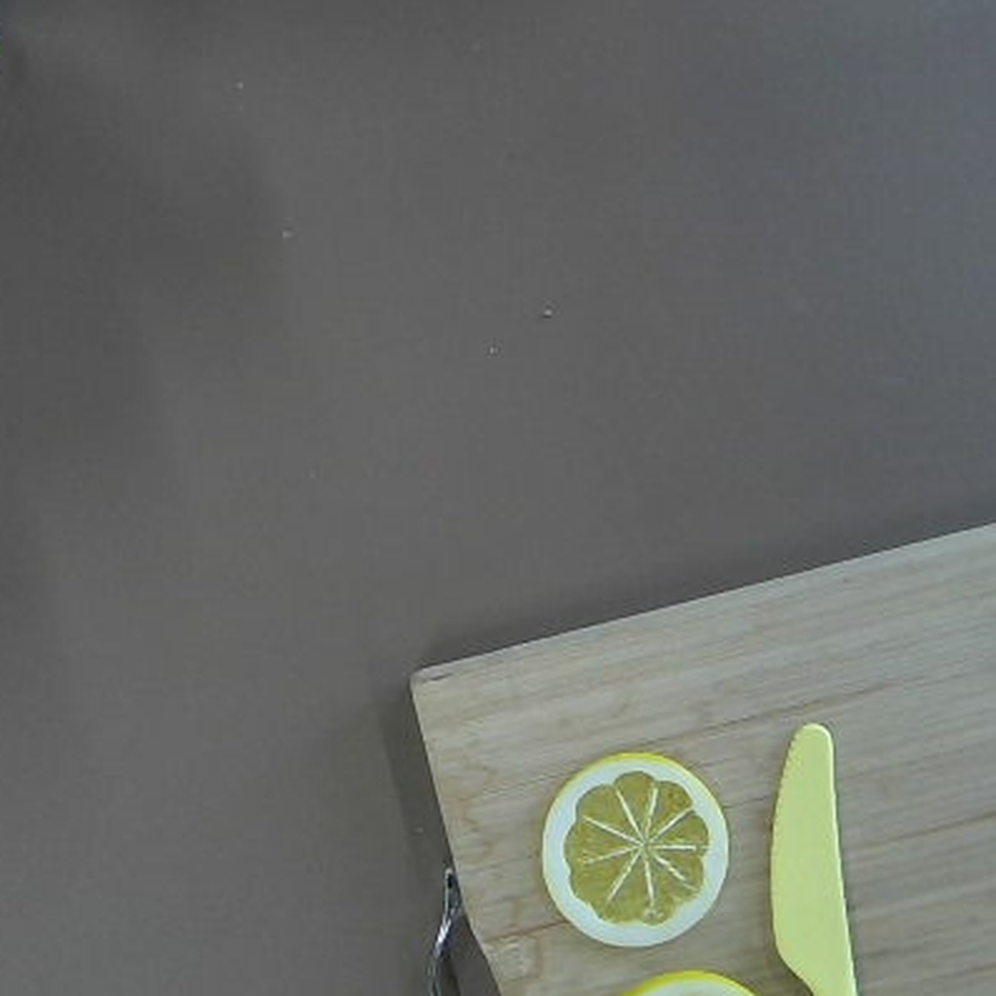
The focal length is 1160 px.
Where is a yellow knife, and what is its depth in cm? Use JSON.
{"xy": [807, 857], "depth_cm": 36.0}
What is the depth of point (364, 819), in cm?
38.0
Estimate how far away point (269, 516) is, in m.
0.385
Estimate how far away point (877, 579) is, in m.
0.367
